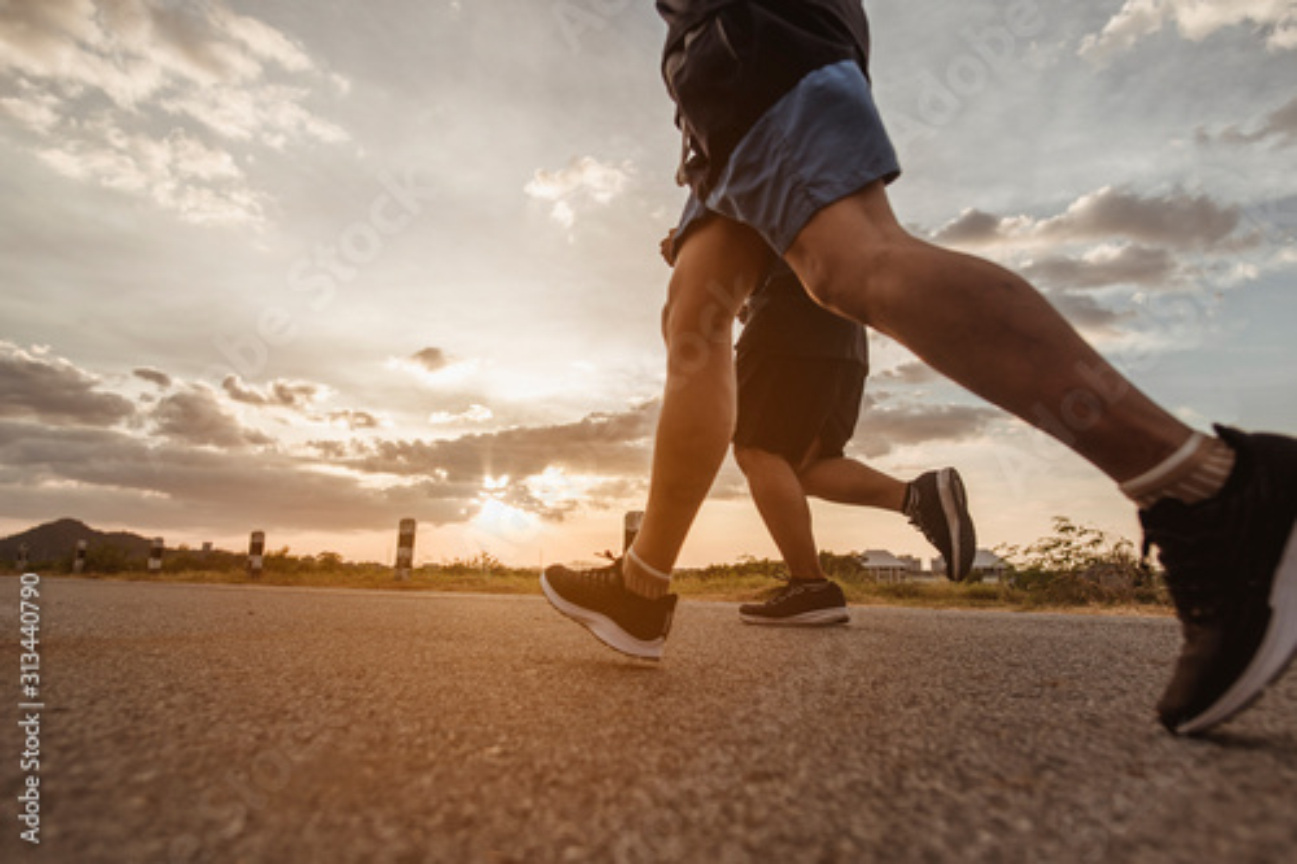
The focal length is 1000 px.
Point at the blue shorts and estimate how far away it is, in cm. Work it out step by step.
Position in the image: (800, 159)
Endpoints: (675, 247), (872, 99)
Size in pixels = √((872 − 675)² + (247 − 99)²) = 246 px
Real size ≈ 35.9 cm
Distance = focal length × real size ÷ size in pixels = 1000 × 35.9 ÷ 246 = 145.9 cm
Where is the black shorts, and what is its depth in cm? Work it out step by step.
Position in the image: (797, 406)
Endpoints: (740, 408), (859, 400)
Size in pixels = √((859 − 740)² + (408 − 400)²) = 119 px
Real size ≈ 32.2 cm
Distance = focal length × real size ÷ size in pixels = 1000 × 32.2 ÷ 119 = 270.6 cm
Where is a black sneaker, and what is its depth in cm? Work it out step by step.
Position in the image: (610, 608)
Endpoints: (543, 574), (665, 636)
Size in pixels = √((665 − 543)² + (636 − 574)²) = 137 px
Real size ≈ 24.6 cm
Distance = focal length × real size ÷ size in pixels = 1000 × 24.6 ÷ 137 = 179.6 cm
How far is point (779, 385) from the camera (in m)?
2.680
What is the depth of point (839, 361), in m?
2.740
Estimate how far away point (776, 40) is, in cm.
150.1
